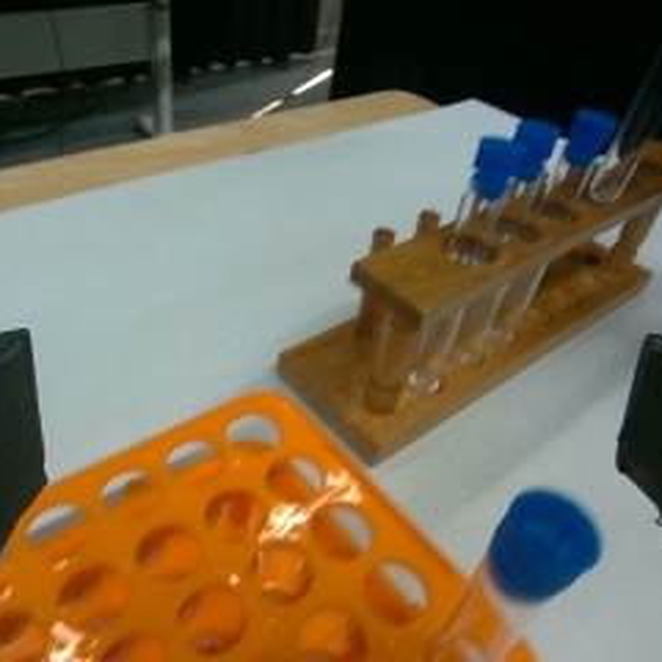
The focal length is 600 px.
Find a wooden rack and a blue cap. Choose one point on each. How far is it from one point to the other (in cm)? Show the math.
Wooden rack: at (417, 285), depth: about 21.0 cm
Blue cap: at (547, 544), depth: about 10.4 cm
Offset in the image plane: about 5.4 cm
Depth offset = 21.0 - 10.4 = 10.6 cm
Distance = sqrt(offset in the image plane^2 + depth offset^2) = sqrt(5.4^2 + 10.6^2) = 11.9 cm
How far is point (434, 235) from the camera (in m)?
0.24
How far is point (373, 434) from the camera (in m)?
0.25
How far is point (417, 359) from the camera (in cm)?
26.4
